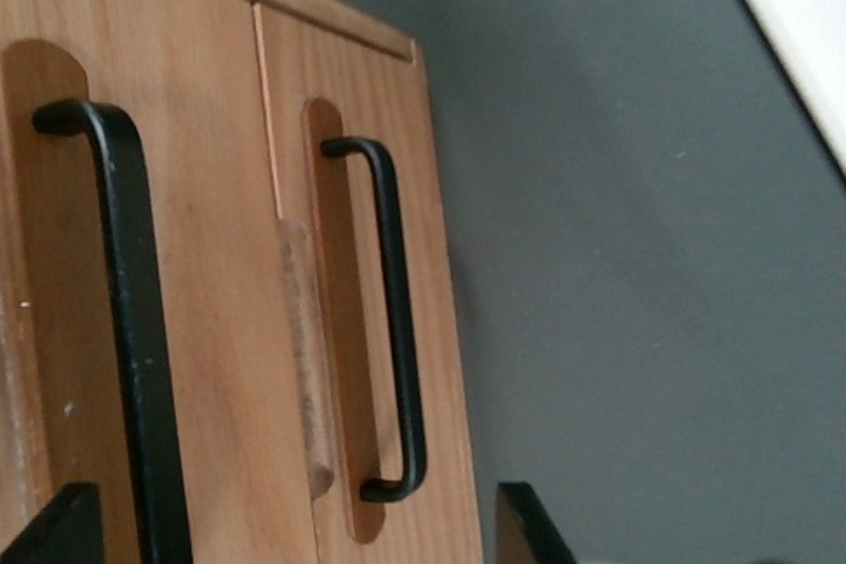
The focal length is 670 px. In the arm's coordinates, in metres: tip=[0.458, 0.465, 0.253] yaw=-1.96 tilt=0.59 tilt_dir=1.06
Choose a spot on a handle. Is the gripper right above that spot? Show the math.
Handle: at (378, 490)
Spot straight below the gripper: (587, 326)
Gap right in the picture ≈ -0.063 m
Gap up in the picture ≈ -0.063 m
Picture right, in the arm's axes = (cos(yaw), sin(yaw)) = (cos(-1.96), sin(-1.96)) = (-0.379, -0.925)
Picture up, in the arm's axes = (-sin(yaw), cos(yaw)) = (0.925, -0.379)
Move = gap right · picture right + gap up · picture up = -0.063 · (-0.379, -0.925) + (-0.063) · (0.925, -0.379) = (-0.034, 0.082) m
New position = tip + move = (0.458, 0.465) + (-0.034, 0.082) = (0.424, 0.547) m
Distance to move = √((-0.034)² + 0.082²) = 0.089 m
Lined up (within 0.02 m)? 0.089 ≥ 0.02, so no
